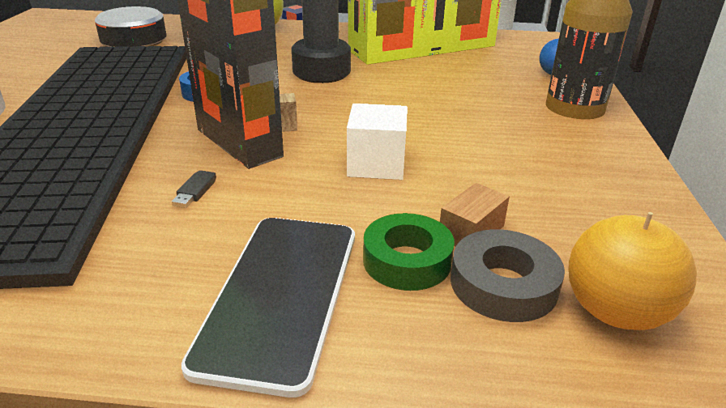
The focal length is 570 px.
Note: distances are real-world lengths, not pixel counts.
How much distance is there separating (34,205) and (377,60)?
0.432m

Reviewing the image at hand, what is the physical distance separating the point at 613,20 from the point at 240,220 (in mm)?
385

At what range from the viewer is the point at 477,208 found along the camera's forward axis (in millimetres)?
396

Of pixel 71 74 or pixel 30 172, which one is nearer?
pixel 30 172

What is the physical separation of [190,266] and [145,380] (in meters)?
0.093

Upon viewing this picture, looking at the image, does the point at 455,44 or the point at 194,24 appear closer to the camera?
the point at 194,24

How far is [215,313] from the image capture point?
1.089ft

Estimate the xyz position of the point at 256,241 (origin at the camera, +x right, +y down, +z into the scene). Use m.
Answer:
(-0.073, 0.026, 0.390)

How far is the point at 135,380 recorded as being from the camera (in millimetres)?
301

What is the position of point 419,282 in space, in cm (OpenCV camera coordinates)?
(3.5, 5.0, 36.0)

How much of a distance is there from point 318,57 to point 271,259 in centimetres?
32.7

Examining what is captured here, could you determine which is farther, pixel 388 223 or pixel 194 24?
pixel 194 24

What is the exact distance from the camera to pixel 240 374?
0.296 m

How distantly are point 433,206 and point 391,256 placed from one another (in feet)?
0.316

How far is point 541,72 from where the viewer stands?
0.696 meters

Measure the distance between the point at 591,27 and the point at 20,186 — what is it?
0.506 metres

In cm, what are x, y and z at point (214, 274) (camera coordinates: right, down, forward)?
(-9.7, 4.6, 37.4)

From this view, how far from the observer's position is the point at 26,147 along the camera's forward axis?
18.84 inches

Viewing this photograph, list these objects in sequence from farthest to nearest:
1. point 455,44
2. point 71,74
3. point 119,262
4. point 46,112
point 455,44 → point 71,74 → point 46,112 → point 119,262

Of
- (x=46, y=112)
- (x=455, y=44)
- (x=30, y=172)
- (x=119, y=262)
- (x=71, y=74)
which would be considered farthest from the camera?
(x=455, y=44)

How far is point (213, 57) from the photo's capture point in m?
0.465

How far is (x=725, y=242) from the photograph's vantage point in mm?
412

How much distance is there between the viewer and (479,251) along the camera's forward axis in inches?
14.48
